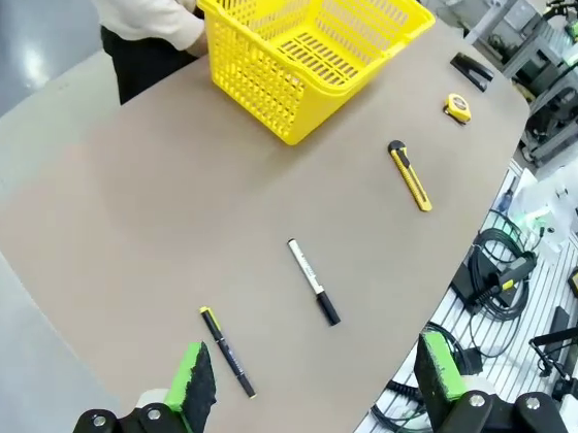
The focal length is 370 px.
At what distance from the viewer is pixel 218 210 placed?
53.3 centimetres

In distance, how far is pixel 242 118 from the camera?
0.605 meters

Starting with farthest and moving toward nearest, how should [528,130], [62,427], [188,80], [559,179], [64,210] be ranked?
[528,130], [62,427], [559,179], [188,80], [64,210]

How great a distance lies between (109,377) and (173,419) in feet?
1.303

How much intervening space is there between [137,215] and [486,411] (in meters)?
0.498

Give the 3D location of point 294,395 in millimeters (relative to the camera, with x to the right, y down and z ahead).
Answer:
(6, 237, 457)

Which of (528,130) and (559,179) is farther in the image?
(528,130)

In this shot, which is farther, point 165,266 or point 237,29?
point 165,266

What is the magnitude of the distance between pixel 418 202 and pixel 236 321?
0.371m

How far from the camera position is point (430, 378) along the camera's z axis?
0.364ft

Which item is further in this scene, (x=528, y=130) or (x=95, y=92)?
(x=528, y=130)

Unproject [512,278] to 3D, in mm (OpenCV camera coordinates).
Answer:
(524, 143, 759)

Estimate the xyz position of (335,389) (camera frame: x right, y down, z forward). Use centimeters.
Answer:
(6.4, 23.7, 47.3)

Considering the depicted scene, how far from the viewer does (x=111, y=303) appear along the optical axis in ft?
1.453

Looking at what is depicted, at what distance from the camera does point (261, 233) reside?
21.12 inches

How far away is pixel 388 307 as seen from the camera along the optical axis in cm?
54.3

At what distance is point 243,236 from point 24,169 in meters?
1.396

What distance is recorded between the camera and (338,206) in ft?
1.928

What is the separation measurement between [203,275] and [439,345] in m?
0.410

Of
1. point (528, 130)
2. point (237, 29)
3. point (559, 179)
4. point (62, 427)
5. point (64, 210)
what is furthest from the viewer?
point (528, 130)

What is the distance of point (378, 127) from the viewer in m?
0.682

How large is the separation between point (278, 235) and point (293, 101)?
0.192 metres

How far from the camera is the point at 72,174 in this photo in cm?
49.2
